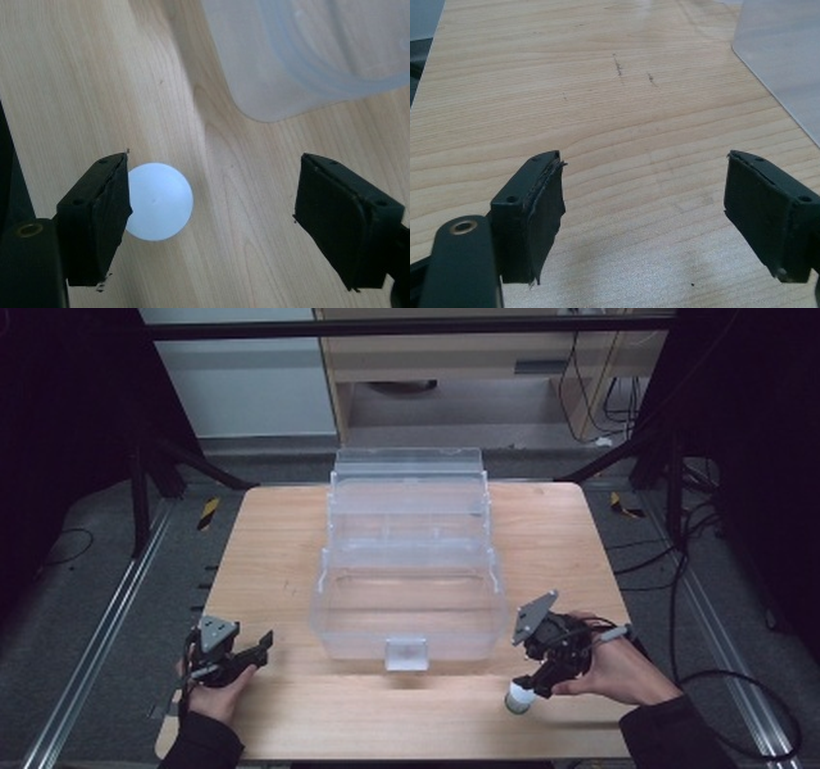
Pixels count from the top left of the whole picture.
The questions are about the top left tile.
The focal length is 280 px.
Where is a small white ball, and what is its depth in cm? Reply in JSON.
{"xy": [158, 200], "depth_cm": 14.5}
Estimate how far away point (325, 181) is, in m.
0.084
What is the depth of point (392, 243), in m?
0.068
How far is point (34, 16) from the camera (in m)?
0.199
